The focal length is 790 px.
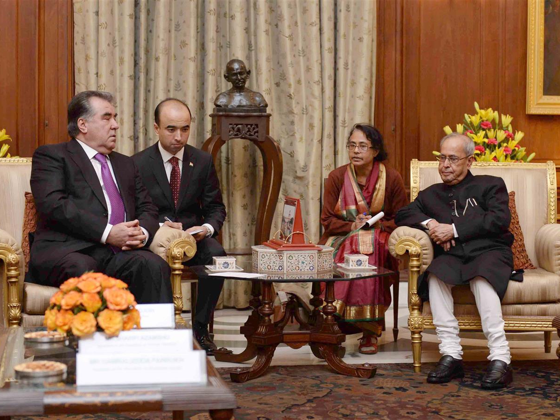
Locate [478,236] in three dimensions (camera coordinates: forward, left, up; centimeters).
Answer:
(424, -107, -14)

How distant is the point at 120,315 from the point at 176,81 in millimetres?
3819

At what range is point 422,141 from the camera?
640cm

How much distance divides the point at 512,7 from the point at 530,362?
3.28m

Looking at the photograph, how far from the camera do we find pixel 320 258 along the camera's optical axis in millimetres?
3926

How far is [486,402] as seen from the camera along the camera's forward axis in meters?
3.55

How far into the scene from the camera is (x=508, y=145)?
5.75 meters

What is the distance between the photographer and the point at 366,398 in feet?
11.8

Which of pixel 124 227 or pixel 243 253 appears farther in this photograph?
pixel 243 253

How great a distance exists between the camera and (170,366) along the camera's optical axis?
218cm

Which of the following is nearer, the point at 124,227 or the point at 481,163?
the point at 124,227

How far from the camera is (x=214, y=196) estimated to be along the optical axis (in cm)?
479

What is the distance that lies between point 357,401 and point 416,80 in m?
3.50

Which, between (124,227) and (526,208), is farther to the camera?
(526,208)

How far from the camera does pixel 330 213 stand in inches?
193

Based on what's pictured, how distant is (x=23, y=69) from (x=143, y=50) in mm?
911

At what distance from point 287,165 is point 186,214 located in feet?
5.20

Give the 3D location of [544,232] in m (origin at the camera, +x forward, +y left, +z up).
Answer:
(4.54, -1.53, -0.13)

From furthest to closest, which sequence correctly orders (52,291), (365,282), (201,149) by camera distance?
1. (201,149)
2. (365,282)
3. (52,291)

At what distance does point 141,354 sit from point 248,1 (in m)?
4.34

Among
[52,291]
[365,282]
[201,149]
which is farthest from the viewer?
[201,149]

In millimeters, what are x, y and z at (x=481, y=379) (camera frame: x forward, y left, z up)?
(3988, -1020, -857)

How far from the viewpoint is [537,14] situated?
6374 mm
